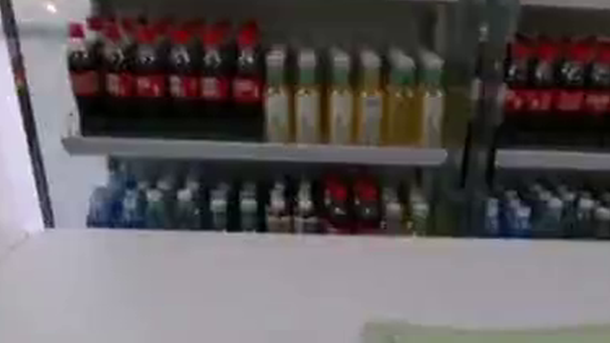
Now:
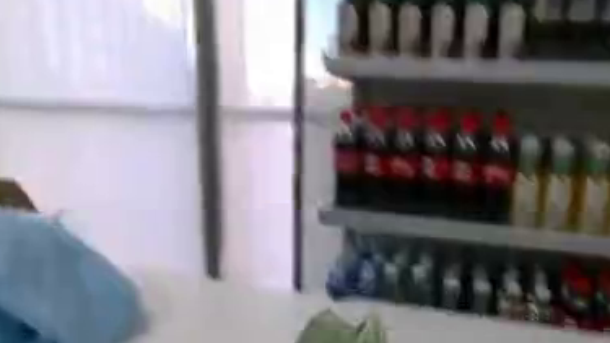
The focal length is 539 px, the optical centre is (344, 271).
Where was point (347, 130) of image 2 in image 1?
[80, 46]
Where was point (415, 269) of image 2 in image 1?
[181, 193]
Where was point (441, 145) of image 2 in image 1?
[186, 60]
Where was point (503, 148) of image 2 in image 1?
[248, 62]
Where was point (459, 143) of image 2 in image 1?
[204, 58]
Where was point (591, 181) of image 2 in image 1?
[336, 92]
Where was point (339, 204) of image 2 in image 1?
[85, 128]
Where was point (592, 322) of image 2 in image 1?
[352, 227]
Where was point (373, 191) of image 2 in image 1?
[120, 112]
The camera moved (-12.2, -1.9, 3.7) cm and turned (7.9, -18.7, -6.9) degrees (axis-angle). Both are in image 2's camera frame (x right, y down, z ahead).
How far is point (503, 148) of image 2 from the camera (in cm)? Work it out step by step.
Same point in image 1: (248, 62)
Lens distortion: small
With the camera's turn undone = (248, 62) rotated by (-7.9, 18.7, 6.9) degrees = (446, 145)
Parallax in x = 446 − 503 = -57 px
Pixels from centre = 446 − 344 = 102 px
Depth = (focal length × move right − pixels from centre × move ahead) / parallax = (539 × (-12.2) − 102 × 3.7) / (-57) = (-6575.8 − 377.4) / (-57) = -6953.2 / (-57) = 122.0 cm
